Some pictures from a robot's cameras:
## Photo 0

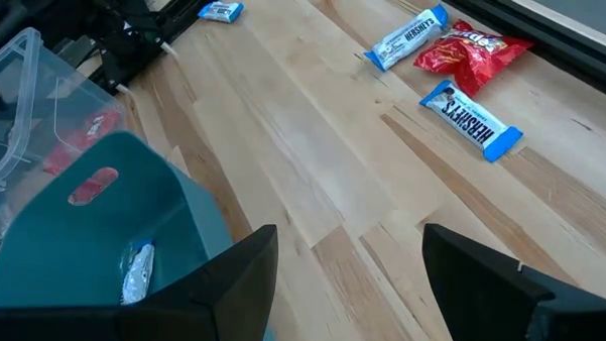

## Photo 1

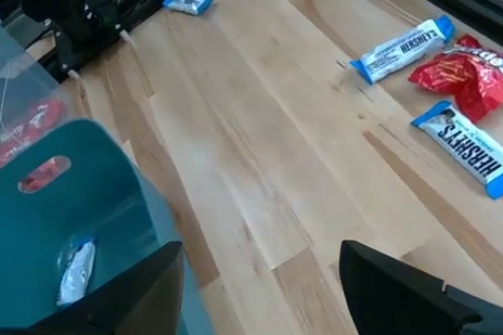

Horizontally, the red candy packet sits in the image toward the right.
